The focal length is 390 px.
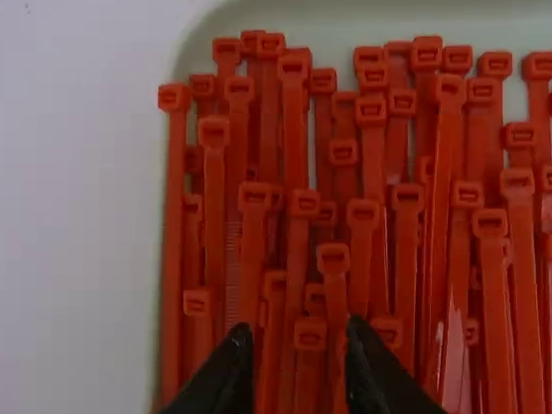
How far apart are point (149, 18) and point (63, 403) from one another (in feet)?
0.461

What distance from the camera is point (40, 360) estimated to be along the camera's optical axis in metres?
0.142

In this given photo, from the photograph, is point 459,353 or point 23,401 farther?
point 23,401

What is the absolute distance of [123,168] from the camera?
0.140 meters

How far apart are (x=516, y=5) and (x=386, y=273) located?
9.4cm

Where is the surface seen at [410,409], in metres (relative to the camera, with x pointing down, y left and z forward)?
(0.031, -0.020, 0.058)

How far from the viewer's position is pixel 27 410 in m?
0.142

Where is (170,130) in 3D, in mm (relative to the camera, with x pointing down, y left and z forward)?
(-24, 34, 125)

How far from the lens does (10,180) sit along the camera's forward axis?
148 millimetres

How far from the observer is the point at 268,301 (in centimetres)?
11.7

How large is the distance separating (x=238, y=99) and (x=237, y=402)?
8.5 cm

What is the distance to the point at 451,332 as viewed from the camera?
110 millimetres

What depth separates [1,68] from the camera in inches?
6.00

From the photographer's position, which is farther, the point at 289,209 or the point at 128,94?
the point at 128,94

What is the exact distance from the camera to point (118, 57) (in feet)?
0.472

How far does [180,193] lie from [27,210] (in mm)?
66
